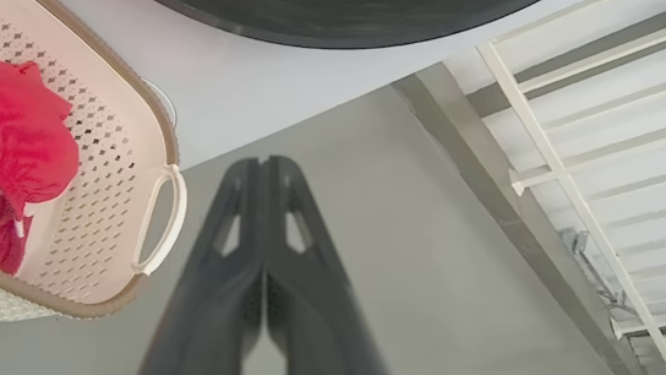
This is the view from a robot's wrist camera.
I'd like the distance from the camera to the surface at (x=147, y=314). Give it in cm. Answer: about 67.0 centimetres
Taking depth into account, what's the distance between the surface at (x=119, y=83) and the surface at (x=7, y=374), in cm? Answer: about 27.7 centimetres
Estimate how far the surface at (x=126, y=363) lies from the surface at (x=152, y=300) in the physical scene. Give it in cm. Answer: about 7.3 centimetres
Do you think the surface at (x=500, y=72) or the surface at (x=119, y=83) is closer to the camera? Answer: the surface at (x=119, y=83)
What distance separates the surface at (x=152, y=300) from the camera, in cm? Answer: about 67.7 centimetres
what is distance of the surface at (x=126, y=363) to the camera
Give it in cm. Answer: about 63.4 centimetres
